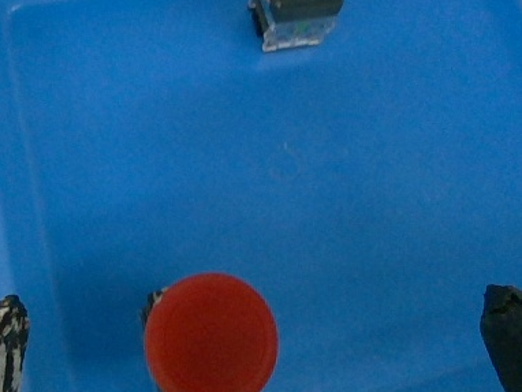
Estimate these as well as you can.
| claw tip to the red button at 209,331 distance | 0.060 m. |
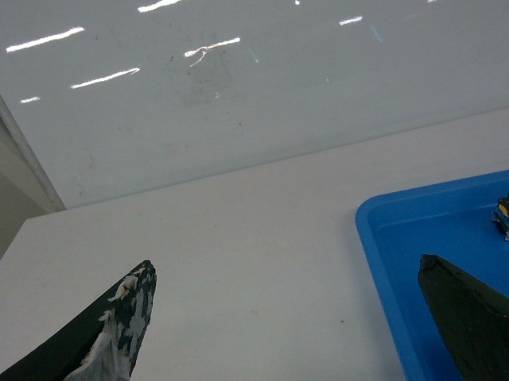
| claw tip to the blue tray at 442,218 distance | 0.326 m. |
